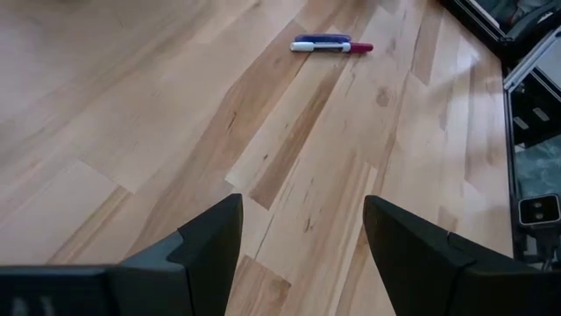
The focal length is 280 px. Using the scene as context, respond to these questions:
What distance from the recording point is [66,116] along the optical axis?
194 millimetres

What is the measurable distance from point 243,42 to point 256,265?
221mm

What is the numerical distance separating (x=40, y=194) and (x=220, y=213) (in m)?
0.15

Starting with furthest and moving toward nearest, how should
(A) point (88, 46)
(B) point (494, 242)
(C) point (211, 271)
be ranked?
(B) point (494, 242)
(A) point (88, 46)
(C) point (211, 271)

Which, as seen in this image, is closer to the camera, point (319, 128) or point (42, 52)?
point (42, 52)

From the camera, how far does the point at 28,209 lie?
16.5 cm

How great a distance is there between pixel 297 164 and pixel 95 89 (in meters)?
0.17

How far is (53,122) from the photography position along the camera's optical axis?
0.19m

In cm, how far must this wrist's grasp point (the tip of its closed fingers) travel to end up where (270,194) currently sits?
13.5

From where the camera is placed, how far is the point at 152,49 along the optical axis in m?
0.25

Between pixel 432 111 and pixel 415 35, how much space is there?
169 millimetres

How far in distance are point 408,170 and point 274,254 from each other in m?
0.20

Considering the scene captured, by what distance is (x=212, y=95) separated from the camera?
0.26 meters

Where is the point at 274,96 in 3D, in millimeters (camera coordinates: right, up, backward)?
(-7, 64, -288)

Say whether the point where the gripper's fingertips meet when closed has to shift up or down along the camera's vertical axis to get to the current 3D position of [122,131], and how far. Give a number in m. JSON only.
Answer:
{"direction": "up", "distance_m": 0.041}

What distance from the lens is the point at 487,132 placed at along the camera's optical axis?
0.47m

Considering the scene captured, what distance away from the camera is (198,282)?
0.204ft

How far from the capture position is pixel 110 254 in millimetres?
175

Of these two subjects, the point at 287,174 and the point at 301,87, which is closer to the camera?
the point at 287,174

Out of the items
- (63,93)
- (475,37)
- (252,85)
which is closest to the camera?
(63,93)

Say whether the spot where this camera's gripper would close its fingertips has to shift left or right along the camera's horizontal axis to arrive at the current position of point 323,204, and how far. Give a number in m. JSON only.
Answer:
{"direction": "right", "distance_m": 0.028}

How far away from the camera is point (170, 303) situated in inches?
1.95

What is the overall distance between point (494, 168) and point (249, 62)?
40.6cm

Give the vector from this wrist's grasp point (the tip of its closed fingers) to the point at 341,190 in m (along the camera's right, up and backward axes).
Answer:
(0.048, -0.010, -0.170)

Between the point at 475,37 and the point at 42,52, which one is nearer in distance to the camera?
the point at 42,52

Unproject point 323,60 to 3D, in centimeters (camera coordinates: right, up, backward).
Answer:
(5.1, 12.4, -34.9)

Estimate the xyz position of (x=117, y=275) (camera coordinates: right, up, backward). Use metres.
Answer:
(-0.020, -0.014, -0.035)
